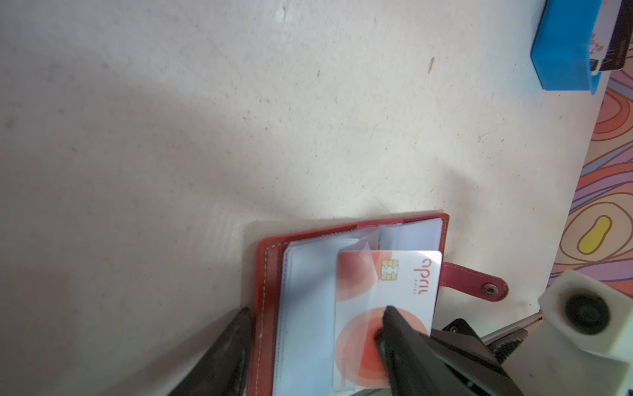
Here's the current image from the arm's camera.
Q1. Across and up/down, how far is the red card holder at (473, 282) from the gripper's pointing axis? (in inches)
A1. The in-plane displacement from the gripper axis to the red card holder at (473, 282) amounts to 4.6 in to the right and 1.6 in down.

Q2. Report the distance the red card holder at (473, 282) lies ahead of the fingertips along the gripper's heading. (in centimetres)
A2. Along the tool axis, the red card holder at (473, 282) sits beyond the tool tip by 5.6 cm.

